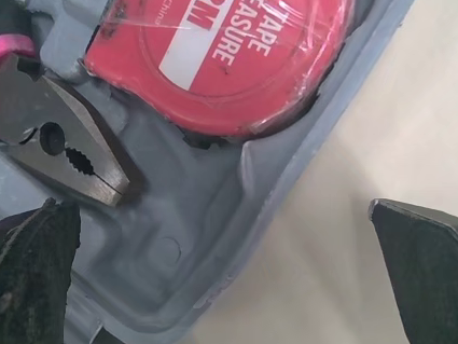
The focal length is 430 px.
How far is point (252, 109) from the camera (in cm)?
8.7
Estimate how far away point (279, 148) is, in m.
0.092
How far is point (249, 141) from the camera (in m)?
0.093
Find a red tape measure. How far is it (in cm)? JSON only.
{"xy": [225, 36], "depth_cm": 8.6}
